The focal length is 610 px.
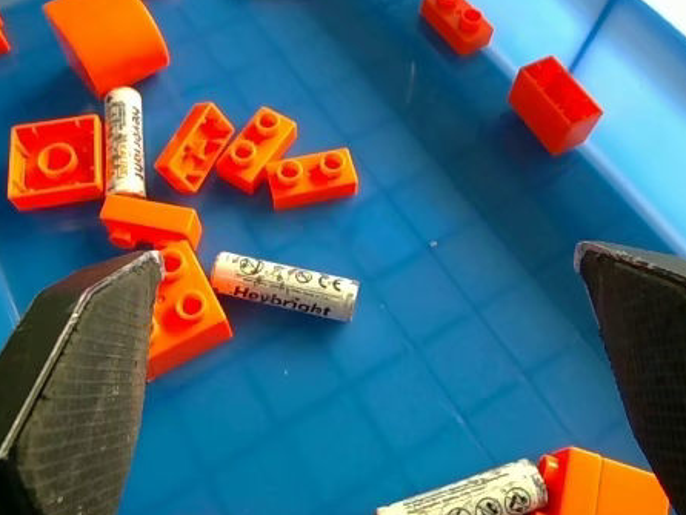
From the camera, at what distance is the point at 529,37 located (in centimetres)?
22.6

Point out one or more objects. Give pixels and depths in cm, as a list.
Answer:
- orange bricks [106,31]: 21.0 cm

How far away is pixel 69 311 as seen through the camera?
0.068 m

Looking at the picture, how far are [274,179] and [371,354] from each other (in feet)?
0.223

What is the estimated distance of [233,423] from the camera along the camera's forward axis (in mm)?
180

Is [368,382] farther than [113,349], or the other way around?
[368,382]

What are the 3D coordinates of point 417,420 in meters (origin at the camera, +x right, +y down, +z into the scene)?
(0.022, 0.048, 0.183)

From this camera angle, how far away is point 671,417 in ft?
0.257

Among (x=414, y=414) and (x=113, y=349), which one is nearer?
(x=113, y=349)

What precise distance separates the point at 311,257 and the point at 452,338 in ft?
0.172

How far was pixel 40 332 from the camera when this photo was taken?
0.216 ft

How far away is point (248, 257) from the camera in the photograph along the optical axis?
203 millimetres

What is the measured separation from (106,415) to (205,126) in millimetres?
158

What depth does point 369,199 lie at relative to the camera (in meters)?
0.214

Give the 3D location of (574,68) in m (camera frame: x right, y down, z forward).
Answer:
(0.083, -0.068, 0.217)

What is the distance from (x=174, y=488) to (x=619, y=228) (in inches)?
6.53

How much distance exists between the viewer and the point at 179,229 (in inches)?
7.54

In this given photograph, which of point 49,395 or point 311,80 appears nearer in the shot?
point 49,395
